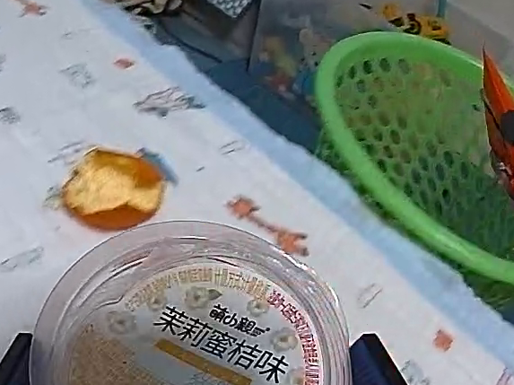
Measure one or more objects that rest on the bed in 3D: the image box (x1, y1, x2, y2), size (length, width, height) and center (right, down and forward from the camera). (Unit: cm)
- crumpled gold wrapper: [61, 148, 165, 231], [4.8, 3.9, 2.3], [-7.3, 0.2, 27.2] cm

